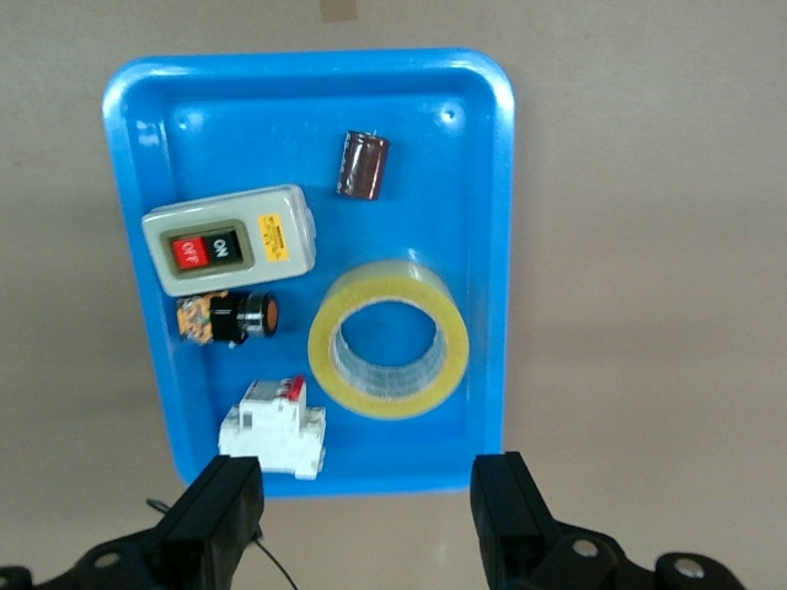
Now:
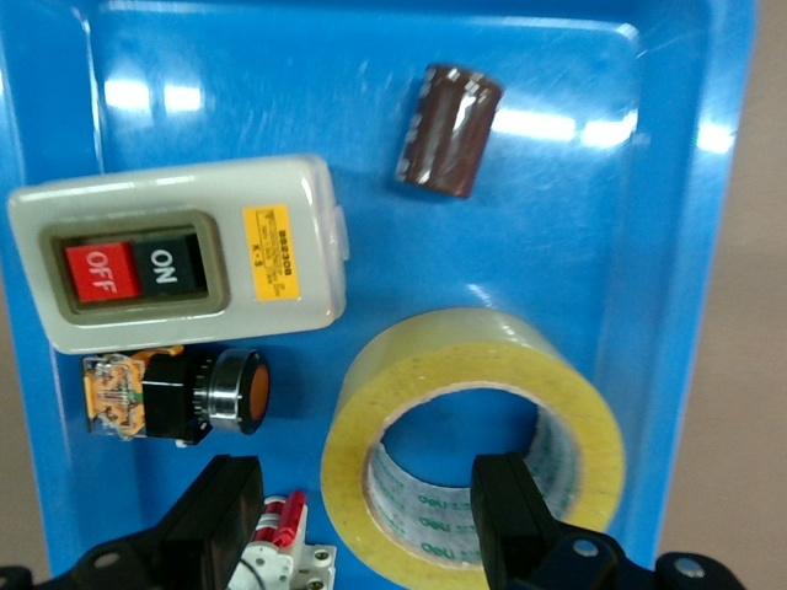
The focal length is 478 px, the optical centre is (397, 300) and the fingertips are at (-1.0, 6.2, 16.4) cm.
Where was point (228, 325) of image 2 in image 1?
[254, 275]
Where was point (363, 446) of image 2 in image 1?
[329, 334]
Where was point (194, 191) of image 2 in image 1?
[232, 209]
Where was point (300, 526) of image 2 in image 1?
[302, 391]
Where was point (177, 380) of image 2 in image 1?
[228, 308]
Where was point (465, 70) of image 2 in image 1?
[366, 135]
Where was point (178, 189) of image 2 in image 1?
[224, 209]
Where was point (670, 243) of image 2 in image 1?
[489, 218]
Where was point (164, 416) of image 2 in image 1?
[223, 329]
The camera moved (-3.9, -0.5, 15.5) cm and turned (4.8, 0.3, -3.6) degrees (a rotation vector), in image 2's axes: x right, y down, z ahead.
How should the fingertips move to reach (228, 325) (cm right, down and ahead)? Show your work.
Same point in image 1: (254, 275)
Lens distortion: small
Corrected for the turn = (254, 275) rotated by (-4.8, -0.3, 3.6) degrees = (252, 306)
Shift in x = 252 − 228 = 24 px
Pixels from centre = 252 − 397 = -145 px
Depth = (focal length × move right − pixels from centre × move ahead) / shift = (478 × (-3.9) − (-145) × 15.5) / 24 = (-1864.2 − (-2247.5)) / 24 = 383.3 / 24 = 16.0 cm
Right of the camera = (x − centre x) × depth / focal length = (228 − 397) × 16.0 / 478 = -5.7 cm
Down from the camera = (y − centre y) × depth / focal length = (325 − 300) × 16.0 / 478 = 0.8 cm
Offset = (right, down, depth) − fingertips = (-5.7, 0.8, 16.0) − (-1.0, 6.2, 16.4) = (-4.7, -5.4, -0.4) cm
Between the fingers? no
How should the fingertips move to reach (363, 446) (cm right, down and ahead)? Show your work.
Same point in image 1: (329, 334)
Lens distortion: small
Corrected for the turn = (329, 334) rotated by (-4.8, -0.3, 3.6) degrees = (323, 370)
Shift in y = 370 − 446 = -76 px
Pixels from centre = 370 − 300 = 70 px
Depth = (focal length × move down − pixels from centre × move ahead) / shift = (478 × (-0.5) − 70 × 15.5) / (-76) = (-239 − 1085) / (-76) = -1324 / (-76) = 17.4 cm
Right of the camera = (x − centre x) × depth / focal length = (363 − 397) × 17.4 / 478 = -1.2 cm
Down from the camera = (y − centre y) × depth / focal length = (446 − 300) × 17.4 / 478 = 5.3 cm
Offset = (right, down, depth) − fingertips = (-1.2, 5.3, 17.4) − (-1.0, 6.2, 16.4) = (-0.2, -0.9, 1.0) cm
Between the fingers? maybe
